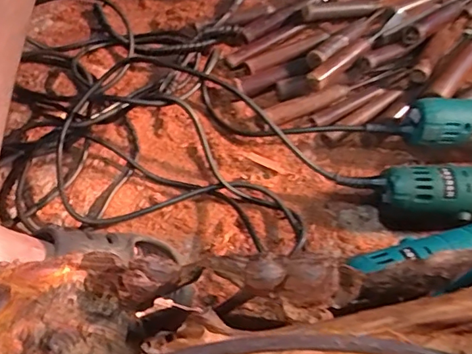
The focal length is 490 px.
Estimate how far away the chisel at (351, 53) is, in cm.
58.2
